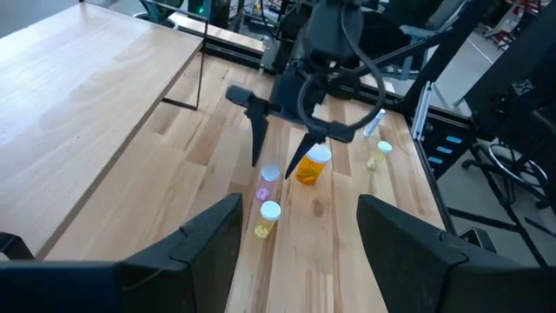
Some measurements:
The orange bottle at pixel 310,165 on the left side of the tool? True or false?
false
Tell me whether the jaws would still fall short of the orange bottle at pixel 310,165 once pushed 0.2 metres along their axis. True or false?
true
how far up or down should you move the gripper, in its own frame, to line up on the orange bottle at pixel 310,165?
down 0.119 metres
